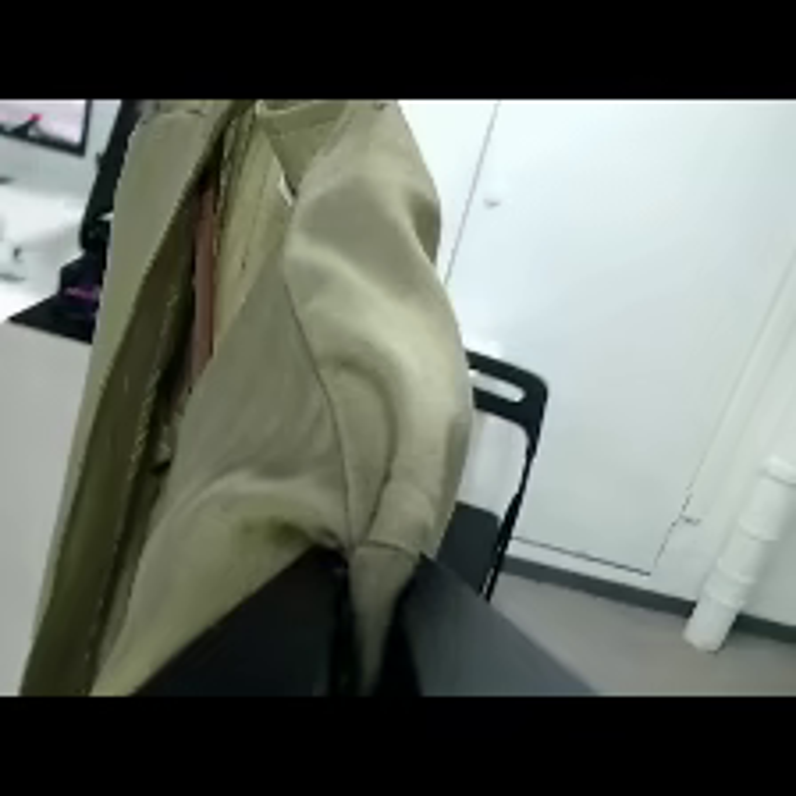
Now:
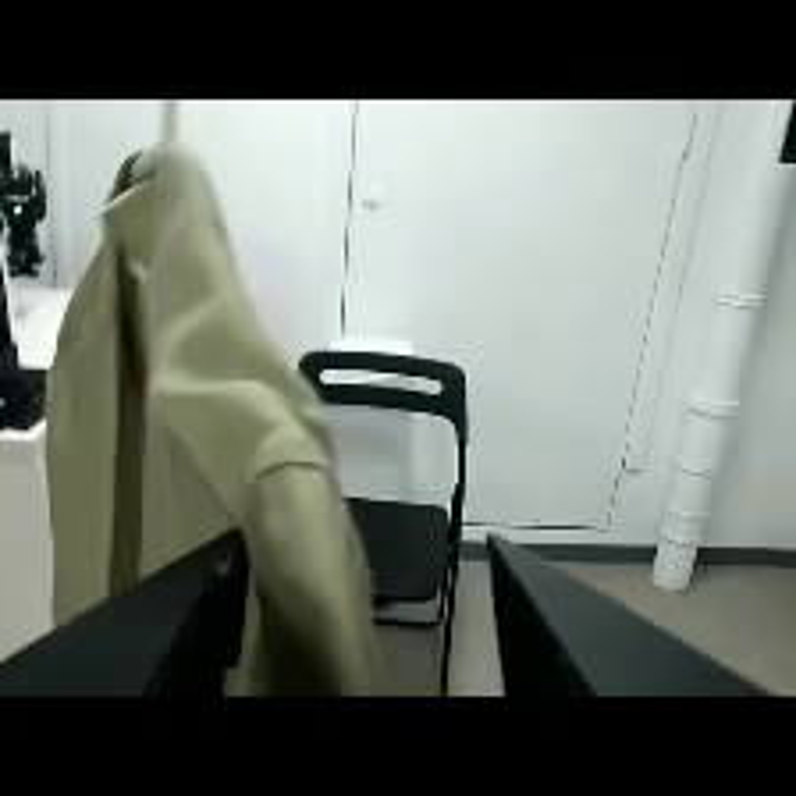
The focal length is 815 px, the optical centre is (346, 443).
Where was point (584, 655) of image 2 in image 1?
on the gripper
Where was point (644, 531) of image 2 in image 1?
[688, 584]
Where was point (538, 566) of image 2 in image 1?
on the gripper
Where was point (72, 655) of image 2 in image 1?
on the gripper
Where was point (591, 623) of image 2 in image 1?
on the gripper
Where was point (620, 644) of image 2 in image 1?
on the gripper
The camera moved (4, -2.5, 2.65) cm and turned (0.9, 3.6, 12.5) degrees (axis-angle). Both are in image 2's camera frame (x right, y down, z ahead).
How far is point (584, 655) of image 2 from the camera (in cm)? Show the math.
In image 1: it moves with the camera, so can't triangulate
Depth: about 13.8 cm
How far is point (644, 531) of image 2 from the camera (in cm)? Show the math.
In image 1: (688, 584)
Lens distortion: small
Without the rotation = (688, 584) rotated by (-0.9, -3.6, -12.5) degrees = (653, 523)
Parallax in x = 653 - 644 = 9 px, too small to triangulate
Depth: about 274.5 cm
